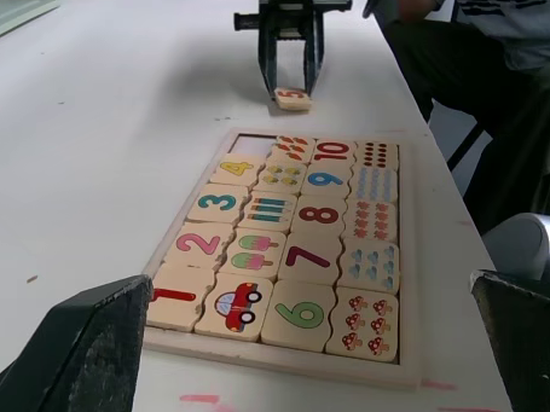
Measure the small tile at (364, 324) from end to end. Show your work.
Real size: about 2.8 cm
Endpoints: (330, 319), (398, 329)
Apparent size = sqrt((398 - 330)^2 + (329 - 319)^2) = 69 px
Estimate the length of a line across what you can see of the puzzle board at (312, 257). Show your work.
Real size: about 12.9 cm
Endpoints: (157, 248), (414, 264)
Apparent size = sqrt((414 - 157)^2 + (264 - 248)^2) = 257 px
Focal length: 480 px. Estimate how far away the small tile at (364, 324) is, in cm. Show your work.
Depth = focal length * real size / apparent size = 480 * 2.8 / 69 = 19.5 cm
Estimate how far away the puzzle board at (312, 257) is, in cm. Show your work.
Depth = focal length * real size / apparent size = 480 * 12.9 / 257 = 24.1 cm
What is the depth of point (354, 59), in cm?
47.5
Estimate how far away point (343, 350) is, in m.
0.19
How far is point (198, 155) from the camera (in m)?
0.33
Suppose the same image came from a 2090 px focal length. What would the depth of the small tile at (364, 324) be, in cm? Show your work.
Depth = focal length * real size / apparent size = 2090 * 2.8 / 69 = 84.8 cm
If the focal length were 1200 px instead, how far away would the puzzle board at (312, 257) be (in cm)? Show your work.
Depth = focal length * real size / apparent size = 1200 * 12.9 / 257 = 60.2 cm
